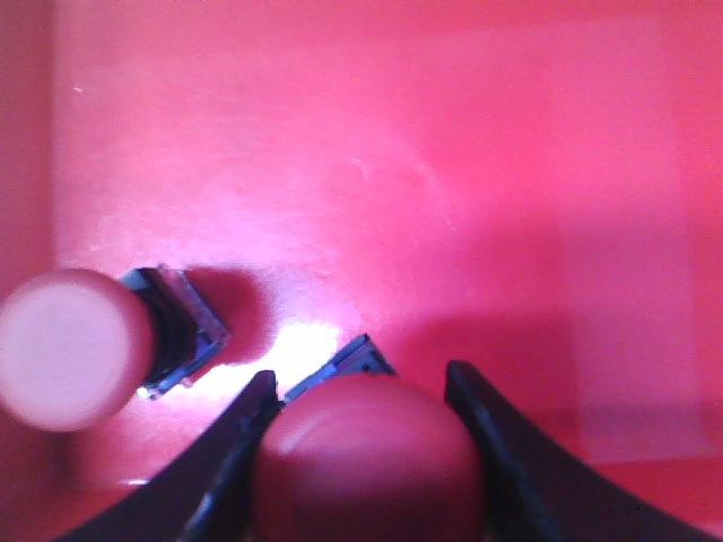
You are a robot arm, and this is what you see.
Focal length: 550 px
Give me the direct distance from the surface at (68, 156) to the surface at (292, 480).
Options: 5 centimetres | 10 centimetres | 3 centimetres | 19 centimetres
19 centimetres
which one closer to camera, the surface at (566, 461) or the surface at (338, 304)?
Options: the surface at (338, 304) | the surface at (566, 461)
the surface at (566, 461)
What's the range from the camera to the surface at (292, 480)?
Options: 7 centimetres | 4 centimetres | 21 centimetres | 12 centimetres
7 centimetres
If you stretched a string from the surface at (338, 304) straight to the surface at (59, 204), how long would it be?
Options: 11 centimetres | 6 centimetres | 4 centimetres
11 centimetres
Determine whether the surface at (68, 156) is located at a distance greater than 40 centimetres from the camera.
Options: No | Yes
No
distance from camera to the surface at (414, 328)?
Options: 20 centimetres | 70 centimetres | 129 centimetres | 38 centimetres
20 centimetres
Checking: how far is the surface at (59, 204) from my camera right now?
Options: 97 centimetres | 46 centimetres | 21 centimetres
21 centimetres
